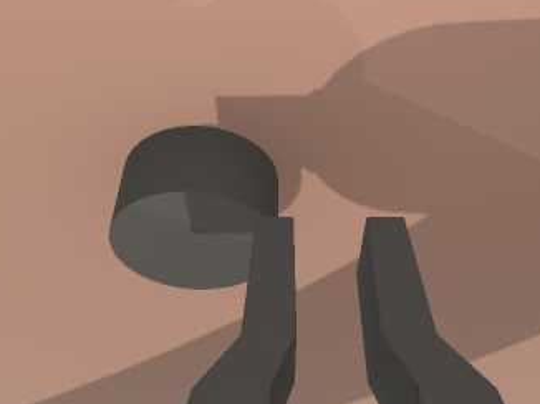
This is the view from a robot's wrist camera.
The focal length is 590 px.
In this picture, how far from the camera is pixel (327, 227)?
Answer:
approximately 0.175 meters
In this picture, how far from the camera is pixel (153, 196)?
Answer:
approximately 0.131 meters
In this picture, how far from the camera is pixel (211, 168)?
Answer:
approximately 0.135 meters
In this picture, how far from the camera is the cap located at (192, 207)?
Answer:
approximately 0.134 meters
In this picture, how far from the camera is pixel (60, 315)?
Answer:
approximately 0.216 meters
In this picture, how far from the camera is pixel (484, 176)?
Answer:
approximately 0.157 meters
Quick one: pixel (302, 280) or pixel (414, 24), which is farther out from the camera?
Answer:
pixel (302, 280)
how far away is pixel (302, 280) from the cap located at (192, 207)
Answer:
approximately 0.074 meters
